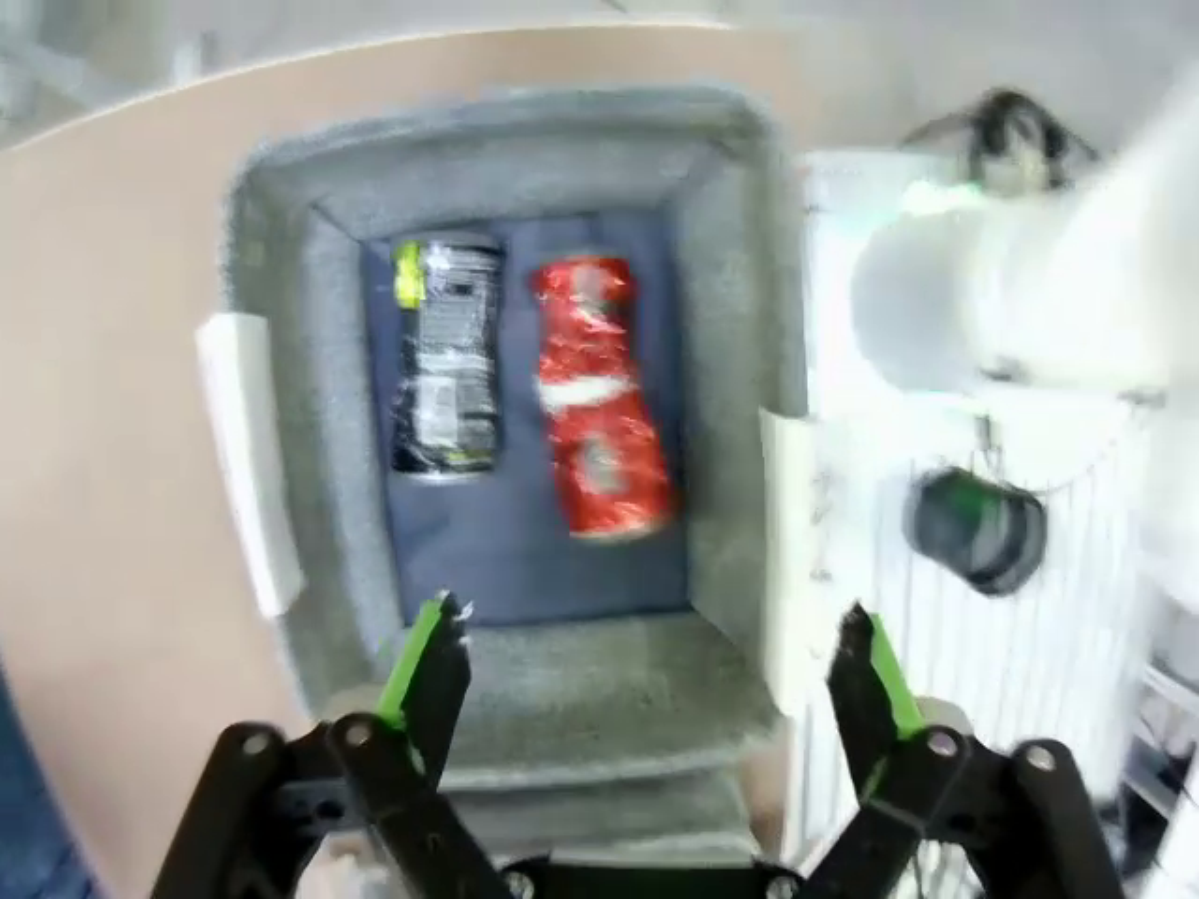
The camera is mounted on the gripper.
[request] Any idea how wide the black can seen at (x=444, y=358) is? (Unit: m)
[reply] Roughly 0.042 m.
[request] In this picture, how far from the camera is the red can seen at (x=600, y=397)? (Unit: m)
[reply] Roughly 0.301 m.
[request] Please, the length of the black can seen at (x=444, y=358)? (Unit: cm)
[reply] Roughly 10.5 cm.
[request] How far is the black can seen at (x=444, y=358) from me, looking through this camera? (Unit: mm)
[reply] Roughly 297 mm.
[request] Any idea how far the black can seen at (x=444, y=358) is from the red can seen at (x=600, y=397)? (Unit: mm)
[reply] Roughly 72 mm.
